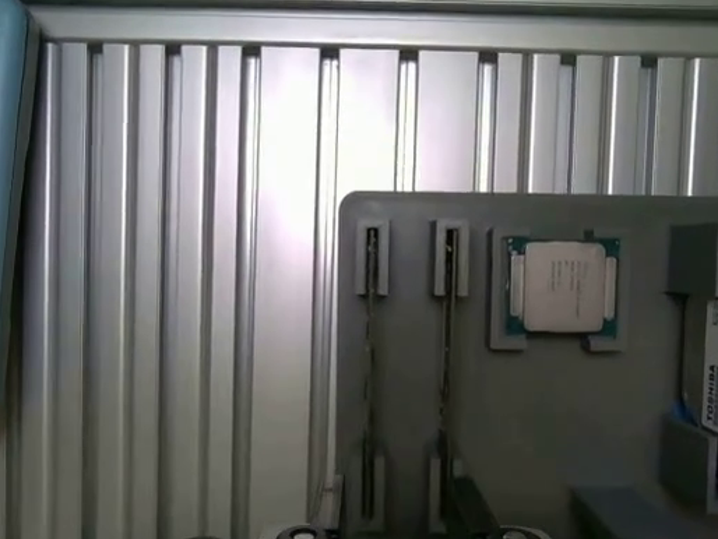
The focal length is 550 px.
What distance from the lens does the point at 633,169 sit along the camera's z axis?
0.28 metres

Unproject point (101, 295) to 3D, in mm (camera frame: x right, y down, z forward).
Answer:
(-133, 13, 281)

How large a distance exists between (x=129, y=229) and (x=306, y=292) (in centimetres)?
9.7

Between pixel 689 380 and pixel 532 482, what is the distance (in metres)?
0.09

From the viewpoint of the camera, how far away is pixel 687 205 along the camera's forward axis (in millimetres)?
270

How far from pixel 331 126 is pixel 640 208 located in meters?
0.16

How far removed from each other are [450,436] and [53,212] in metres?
0.23

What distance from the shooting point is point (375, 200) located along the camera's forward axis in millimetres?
272

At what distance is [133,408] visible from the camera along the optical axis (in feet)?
0.92

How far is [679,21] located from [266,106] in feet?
0.69

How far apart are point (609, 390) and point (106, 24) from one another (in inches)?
12.32

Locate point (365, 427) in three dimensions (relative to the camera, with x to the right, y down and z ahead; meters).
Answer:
(0.003, 0.077, 0.266)

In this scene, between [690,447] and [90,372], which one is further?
[90,372]

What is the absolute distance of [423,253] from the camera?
0.27 meters

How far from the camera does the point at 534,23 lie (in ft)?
0.92

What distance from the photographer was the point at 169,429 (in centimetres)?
28.1

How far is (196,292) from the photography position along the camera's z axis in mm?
280

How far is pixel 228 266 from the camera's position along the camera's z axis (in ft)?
0.92

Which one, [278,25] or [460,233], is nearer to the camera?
[460,233]

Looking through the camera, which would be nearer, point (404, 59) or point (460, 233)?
point (460, 233)

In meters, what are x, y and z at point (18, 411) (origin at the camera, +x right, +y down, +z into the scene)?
(-0.181, 0.075, 0.285)
